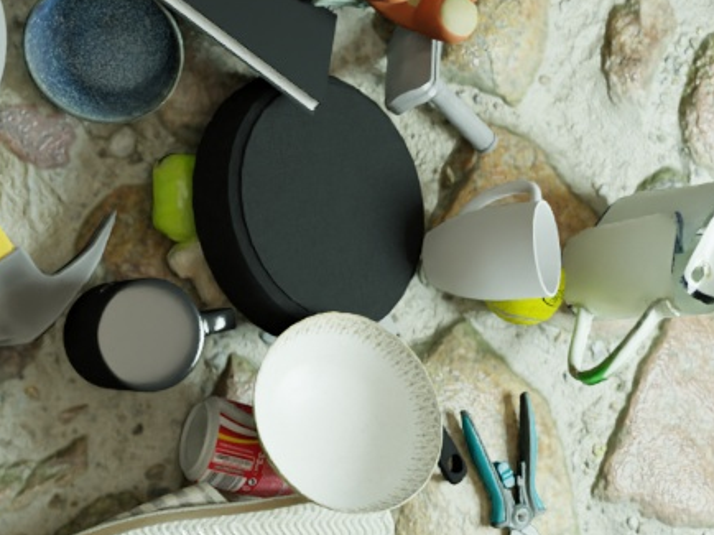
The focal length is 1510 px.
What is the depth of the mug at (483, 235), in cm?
114.4
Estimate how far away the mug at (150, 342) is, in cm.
106.8
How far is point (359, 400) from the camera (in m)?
1.03
